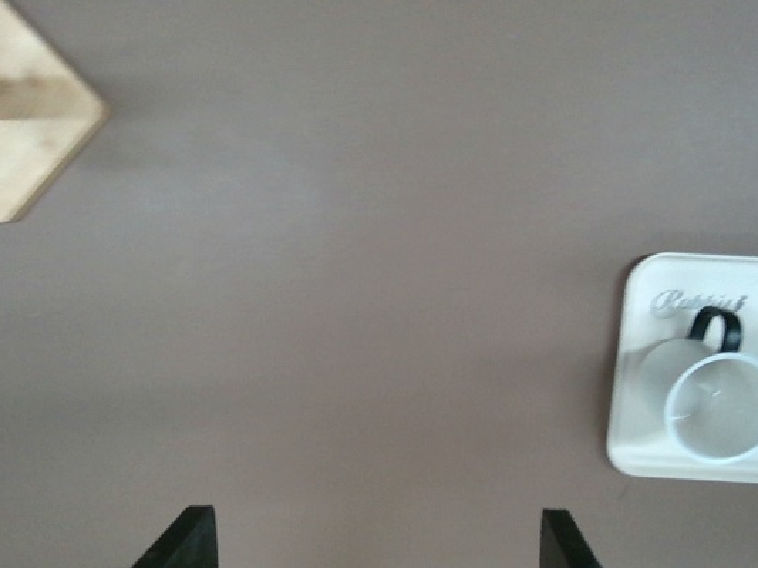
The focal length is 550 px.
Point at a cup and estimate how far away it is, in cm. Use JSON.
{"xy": [718, 400], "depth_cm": 53.6}
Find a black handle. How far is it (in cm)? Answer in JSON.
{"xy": [731, 340], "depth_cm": 45.3}
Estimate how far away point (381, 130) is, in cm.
50.4
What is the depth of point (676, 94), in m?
0.488
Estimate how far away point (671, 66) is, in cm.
48.3
